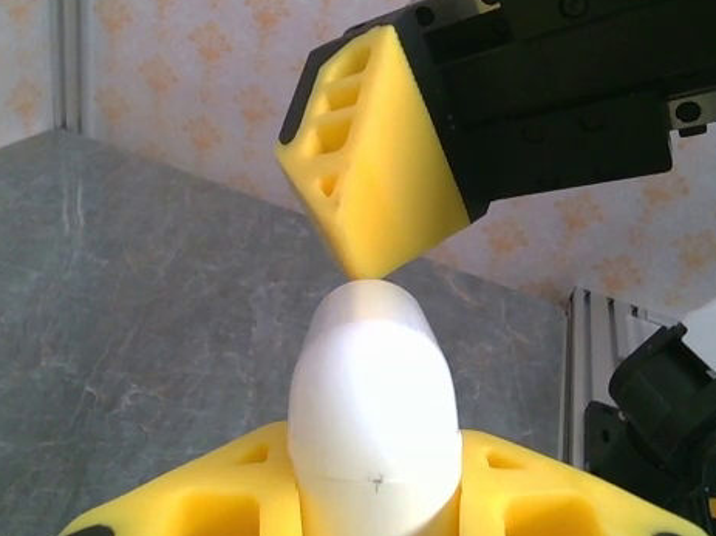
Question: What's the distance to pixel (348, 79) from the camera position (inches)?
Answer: 5.4

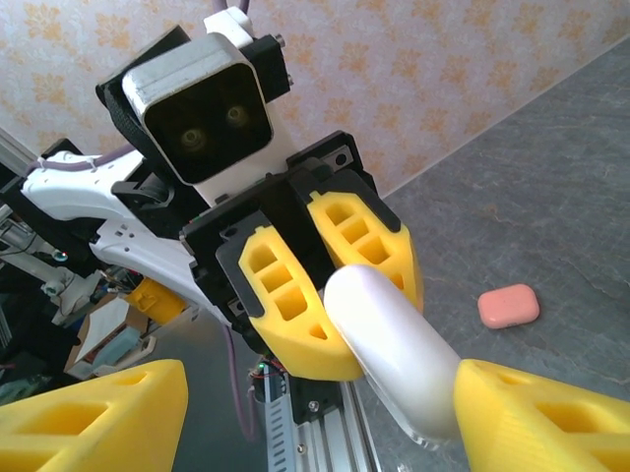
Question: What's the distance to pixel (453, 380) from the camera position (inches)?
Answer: 3.9

